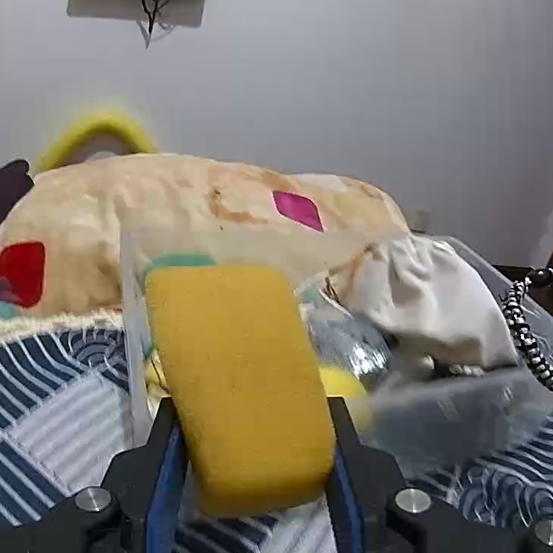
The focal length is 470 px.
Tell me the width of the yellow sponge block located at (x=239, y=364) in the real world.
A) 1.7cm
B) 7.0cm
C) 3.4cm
C)
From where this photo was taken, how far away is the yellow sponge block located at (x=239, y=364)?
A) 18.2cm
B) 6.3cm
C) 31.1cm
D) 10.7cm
D)
